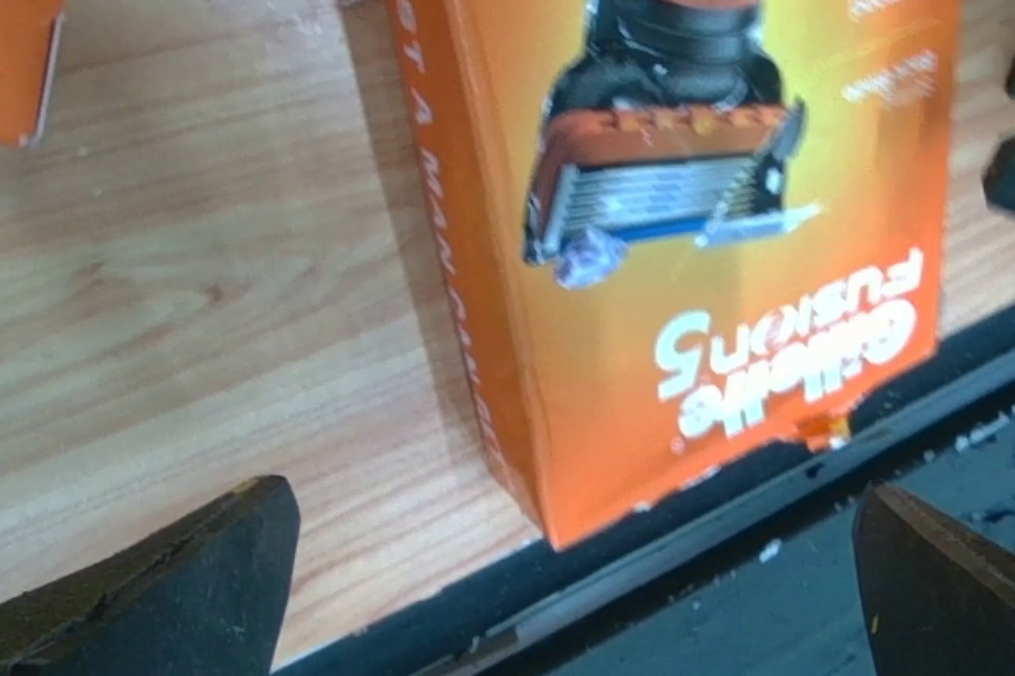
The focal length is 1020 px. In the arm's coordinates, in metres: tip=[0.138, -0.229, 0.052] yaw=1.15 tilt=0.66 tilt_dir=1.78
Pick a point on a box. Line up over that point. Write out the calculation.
Box: at (691, 132)
Going straight down, the gripper lands at: (456, 391)
Error right in the image ≈ 0.035 m
Error up in the image ≈ 0.044 m
Image right, in the arm's axes = (cos(yaw), sin(yaw)) = (cos(1.15), sin(1.15)) = (0.408, 0.913)
Image up, in the arm's axes = (-sin(yaw), cos(yaw)) = (-0.913, 0.408)
Move = error right · image right + error up · image up = 0.035 · (0.408, 0.913) + 0.044 · (-0.913, 0.408) = (-0.026, 0.050) m
Goal = tip + move = (0.138, -0.229) + (-0.026, 0.050) = (0.112, -0.179) m
Distance to move = √((-0.026)² + 0.050²) = 0.056 m
Lined up before the move (within 0.02 m)? 0.056 ≥ 0.02, so no
